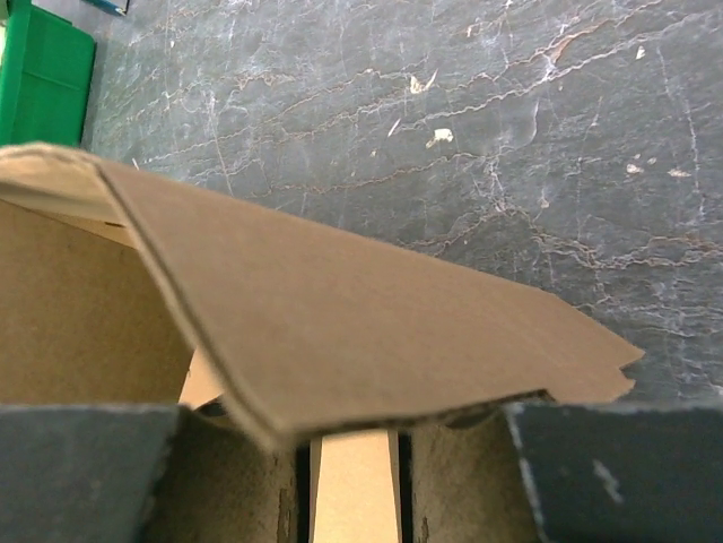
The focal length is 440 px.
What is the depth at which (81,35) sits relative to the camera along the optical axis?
0.370 metres

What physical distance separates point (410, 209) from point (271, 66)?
0.120m

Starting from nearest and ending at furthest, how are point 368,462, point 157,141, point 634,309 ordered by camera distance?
point 634,309, point 368,462, point 157,141

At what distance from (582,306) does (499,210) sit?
0.040 metres

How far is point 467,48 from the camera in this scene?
0.158m

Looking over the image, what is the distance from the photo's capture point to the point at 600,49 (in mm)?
131

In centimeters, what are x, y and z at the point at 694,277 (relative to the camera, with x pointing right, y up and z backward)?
(8.7, -0.1, -11.3)

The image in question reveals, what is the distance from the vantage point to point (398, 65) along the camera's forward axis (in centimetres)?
17.7

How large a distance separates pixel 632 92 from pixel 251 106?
7.06 inches

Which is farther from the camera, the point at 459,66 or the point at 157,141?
the point at 157,141

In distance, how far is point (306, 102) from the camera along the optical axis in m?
0.209

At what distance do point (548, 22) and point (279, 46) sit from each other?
0.136 m

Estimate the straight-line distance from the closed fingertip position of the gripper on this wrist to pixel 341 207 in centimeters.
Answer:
6.2

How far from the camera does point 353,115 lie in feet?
0.625

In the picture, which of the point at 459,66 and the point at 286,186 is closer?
the point at 459,66

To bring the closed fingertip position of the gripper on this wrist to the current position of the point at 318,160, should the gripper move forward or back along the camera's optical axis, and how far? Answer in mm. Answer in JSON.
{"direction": "forward", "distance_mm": 53}

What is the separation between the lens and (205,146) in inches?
10.32

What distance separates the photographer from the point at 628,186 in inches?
4.88

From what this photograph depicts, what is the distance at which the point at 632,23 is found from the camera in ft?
0.413

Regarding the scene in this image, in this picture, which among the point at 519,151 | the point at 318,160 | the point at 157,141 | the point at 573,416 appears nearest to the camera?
the point at 573,416

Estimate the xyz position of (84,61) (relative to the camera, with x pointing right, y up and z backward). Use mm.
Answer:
(-237, 181, -375)

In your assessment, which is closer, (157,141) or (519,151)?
(519,151)

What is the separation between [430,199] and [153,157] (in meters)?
0.224

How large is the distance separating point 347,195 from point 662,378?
128 mm

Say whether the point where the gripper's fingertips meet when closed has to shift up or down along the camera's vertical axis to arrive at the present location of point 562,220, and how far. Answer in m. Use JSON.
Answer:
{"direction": "up", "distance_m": 0.034}

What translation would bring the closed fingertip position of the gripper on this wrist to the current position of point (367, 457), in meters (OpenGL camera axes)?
(0.005, -0.054, -0.023)

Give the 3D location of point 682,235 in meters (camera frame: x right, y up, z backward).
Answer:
(0.085, 0.010, -0.115)
